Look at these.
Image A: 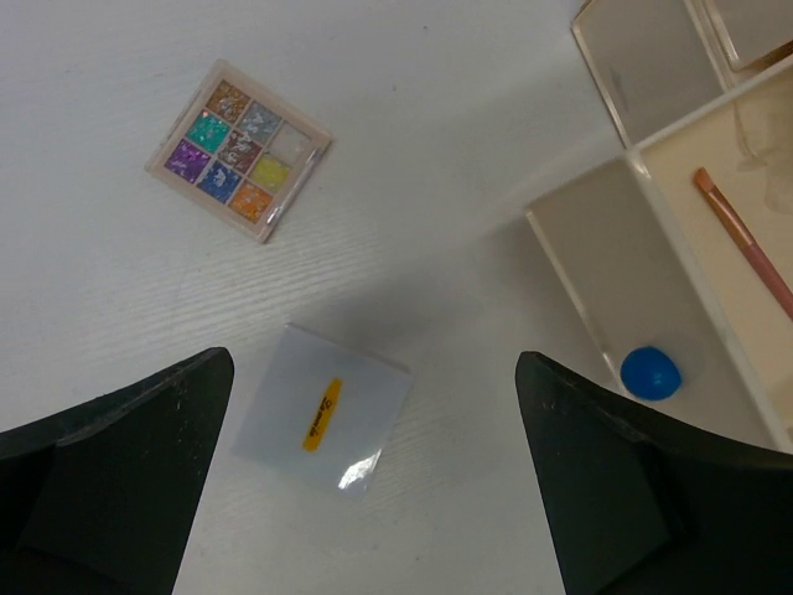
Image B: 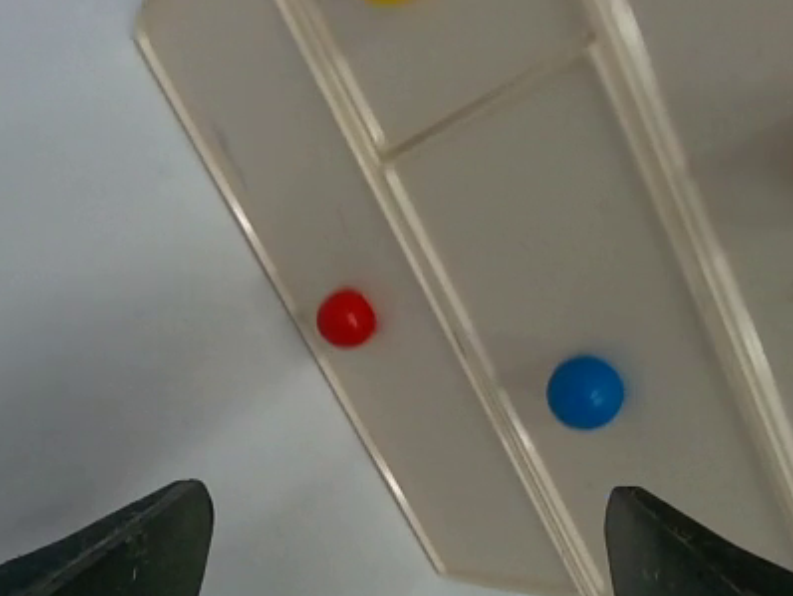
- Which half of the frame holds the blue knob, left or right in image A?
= right
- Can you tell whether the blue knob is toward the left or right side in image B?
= right
